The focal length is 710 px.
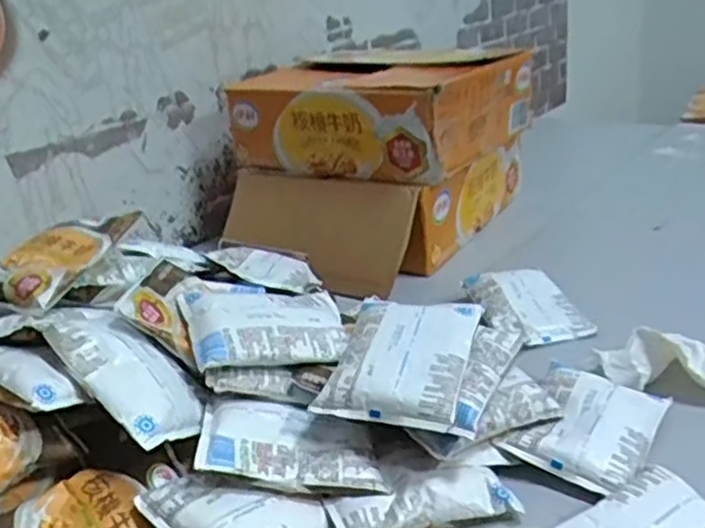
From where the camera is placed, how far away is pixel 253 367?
51.9 centimetres

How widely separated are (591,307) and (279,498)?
47.54 inches

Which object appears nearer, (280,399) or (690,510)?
(690,510)

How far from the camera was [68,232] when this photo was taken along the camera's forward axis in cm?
58.4

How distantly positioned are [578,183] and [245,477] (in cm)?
95.9

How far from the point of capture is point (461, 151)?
0.837 meters

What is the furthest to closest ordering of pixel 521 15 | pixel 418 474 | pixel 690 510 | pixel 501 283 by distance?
pixel 521 15
pixel 501 283
pixel 418 474
pixel 690 510

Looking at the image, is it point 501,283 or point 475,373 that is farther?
point 501,283

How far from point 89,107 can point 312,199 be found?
29.0 cm

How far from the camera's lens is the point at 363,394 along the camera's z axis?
0.476 meters

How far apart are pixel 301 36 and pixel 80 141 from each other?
430 millimetres

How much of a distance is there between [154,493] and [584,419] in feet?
1.006

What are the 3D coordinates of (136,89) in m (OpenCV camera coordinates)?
(-0.271, -0.220, 0.896)

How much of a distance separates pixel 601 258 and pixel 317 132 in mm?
782

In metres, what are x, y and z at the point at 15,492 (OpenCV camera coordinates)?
(-0.230, 0.156, 0.486)

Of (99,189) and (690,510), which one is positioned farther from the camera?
(99,189)

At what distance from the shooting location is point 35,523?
1.484 feet

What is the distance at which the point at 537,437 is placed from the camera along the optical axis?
515mm

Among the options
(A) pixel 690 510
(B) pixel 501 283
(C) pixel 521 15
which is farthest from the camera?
(C) pixel 521 15

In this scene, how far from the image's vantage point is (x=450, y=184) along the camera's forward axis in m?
0.817

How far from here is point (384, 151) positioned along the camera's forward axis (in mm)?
815

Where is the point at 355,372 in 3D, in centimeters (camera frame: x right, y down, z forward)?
(0.2, 7.5, 49.5)

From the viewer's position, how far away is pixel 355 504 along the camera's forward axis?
46.4 centimetres
